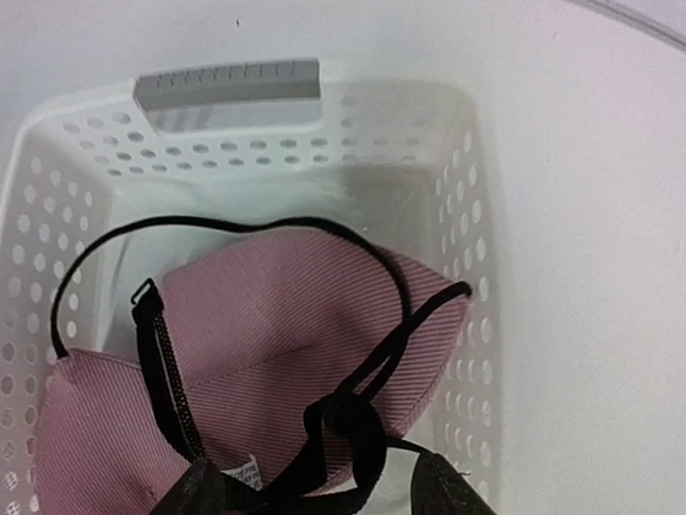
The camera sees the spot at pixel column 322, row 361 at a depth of 0.179 m.
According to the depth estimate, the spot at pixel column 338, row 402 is 0.154 m from the camera.
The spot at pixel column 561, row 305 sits 0.215 m from the camera.
